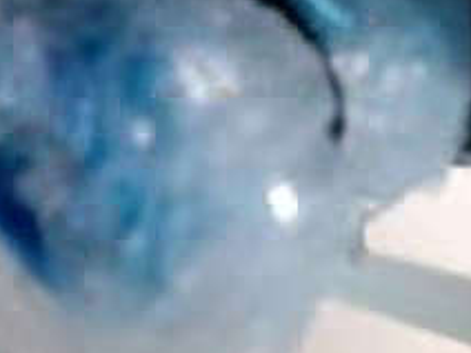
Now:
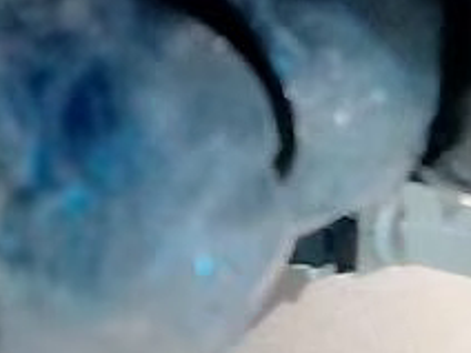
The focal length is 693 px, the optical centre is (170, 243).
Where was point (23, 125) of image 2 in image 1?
moved
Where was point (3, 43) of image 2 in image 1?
moved
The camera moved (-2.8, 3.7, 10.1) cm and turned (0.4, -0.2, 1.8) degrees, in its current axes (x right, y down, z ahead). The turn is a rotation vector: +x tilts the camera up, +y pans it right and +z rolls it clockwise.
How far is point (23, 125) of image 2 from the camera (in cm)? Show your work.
In image 1: it moved, so can't triangulate
Estimated depth ≈ 9.9 cm
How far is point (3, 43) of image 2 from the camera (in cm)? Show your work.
In image 1: it moved, so can't triangulate
Estimated depth ≈ 10.0 cm
